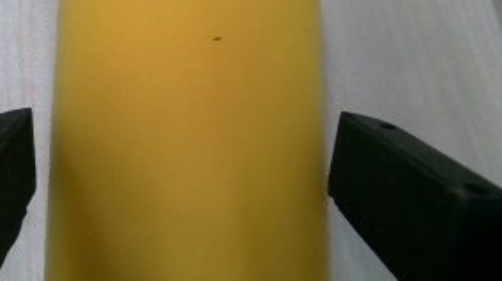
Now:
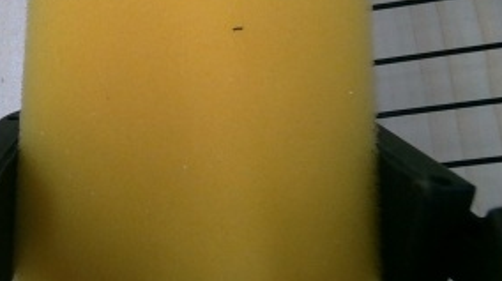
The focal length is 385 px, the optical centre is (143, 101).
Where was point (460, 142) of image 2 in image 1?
out of view
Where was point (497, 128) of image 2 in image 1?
out of view
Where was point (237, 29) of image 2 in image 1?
moved
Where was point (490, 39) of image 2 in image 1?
out of view
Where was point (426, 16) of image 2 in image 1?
out of view
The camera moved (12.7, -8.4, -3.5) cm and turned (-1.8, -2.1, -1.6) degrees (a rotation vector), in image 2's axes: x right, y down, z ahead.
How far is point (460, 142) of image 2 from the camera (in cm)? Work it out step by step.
Match in image 1: out of view, so can't triangulate
Estimated depth ≈ 14.9 cm
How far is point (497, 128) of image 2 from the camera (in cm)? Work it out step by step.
Match in image 1: out of view, so can't triangulate
Estimated depth ≈ 14.8 cm
